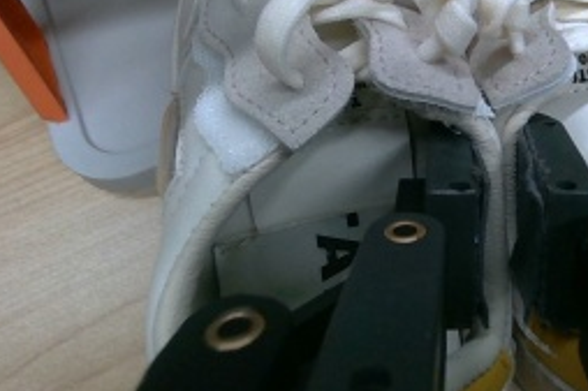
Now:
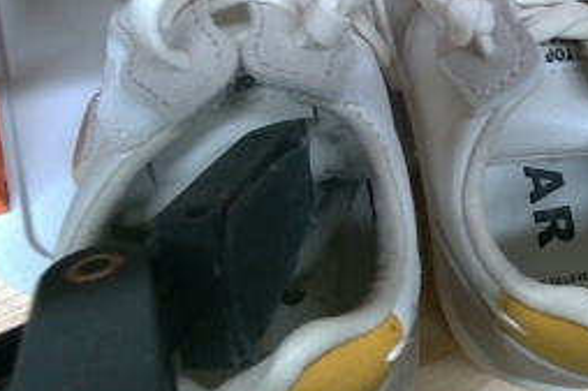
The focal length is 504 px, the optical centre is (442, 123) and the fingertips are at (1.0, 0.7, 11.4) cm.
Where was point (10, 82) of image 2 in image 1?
[55, 27]
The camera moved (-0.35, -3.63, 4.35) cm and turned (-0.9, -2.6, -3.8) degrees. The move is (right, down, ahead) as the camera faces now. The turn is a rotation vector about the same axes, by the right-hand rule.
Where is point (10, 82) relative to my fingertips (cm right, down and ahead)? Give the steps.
Match in image 1: (55, 27)
Lens distortion: small
With the camera's turn undone = (55, 27) rotated by (0.9, 2.6, 3.8) degrees = (96, -2)
Parallax in x = 96 - 10 = 86 px
Pixels from centre = 96 - 442 = -346 px
Depth = (focal length * move right - pixels from centre * move ahead) / parallax = (504 * (-0.35) - (-346) * 4.35) / 86 = (-176.4 - (-1505.1)) / 86 = 1328.7 / 86 = 15.5 cm
Right of the camera = (x - centre x) * depth / focal length = (10 - 442) * 15.5 / 504 = -13.3 cm
Down from the camera = (y - centre y) * depth / focal length = (82 - 123) * 15.5 / 504 = -1.3 cm
Offset = (right, down, depth) - fingertips = (-13.3, -1.3, 15.5) - (1.0, 0.7, 11.4) = (-14.3, -2.0, 4.1) cm
Would closing now pinch that exact spot? no
